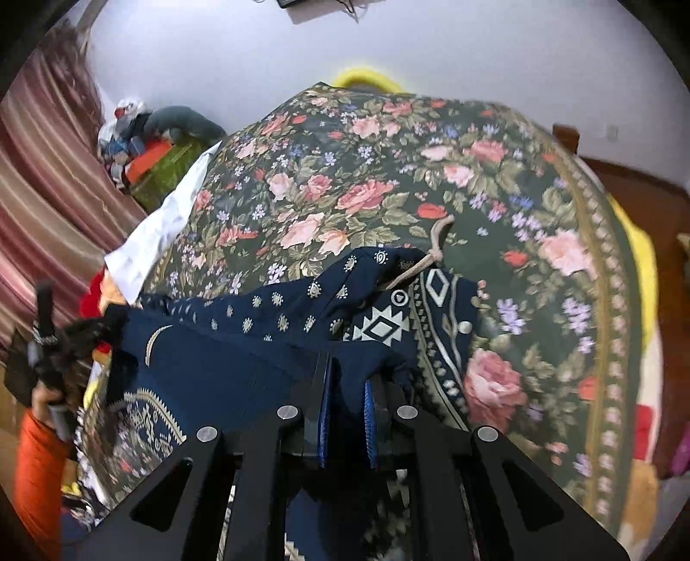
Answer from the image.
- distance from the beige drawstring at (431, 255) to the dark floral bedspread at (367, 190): 141 mm.
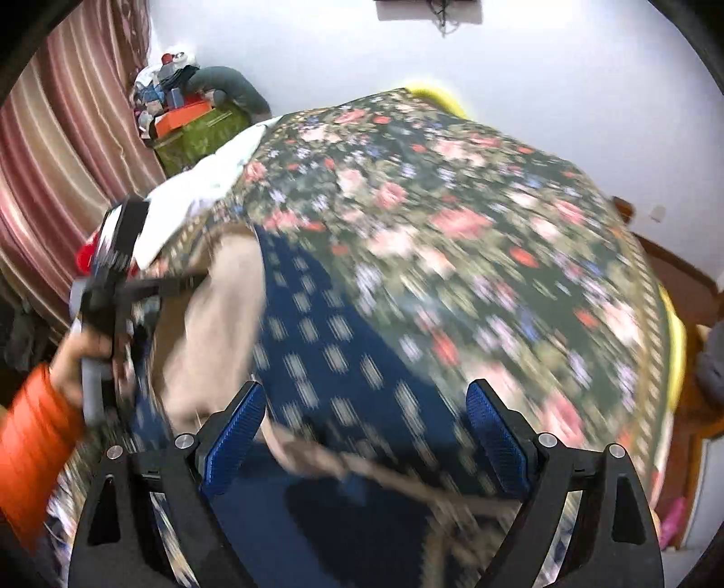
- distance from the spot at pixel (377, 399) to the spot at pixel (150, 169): 1800 mm.
